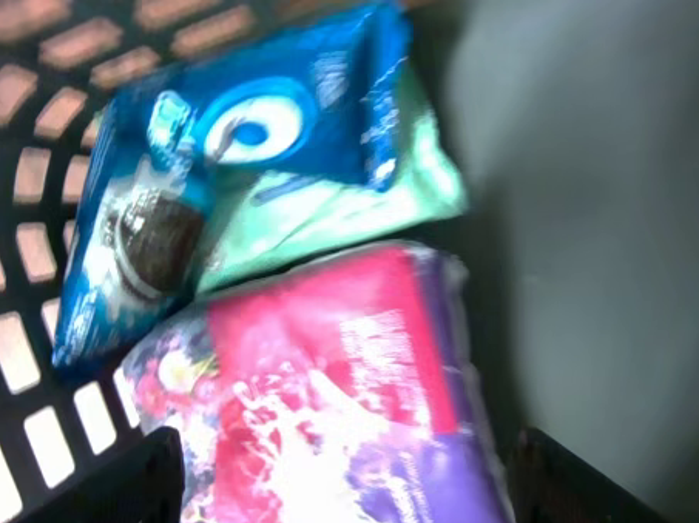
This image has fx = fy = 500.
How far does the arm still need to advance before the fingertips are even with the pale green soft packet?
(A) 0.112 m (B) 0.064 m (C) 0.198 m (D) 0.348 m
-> A
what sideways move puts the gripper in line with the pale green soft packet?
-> Left 0.004 m.
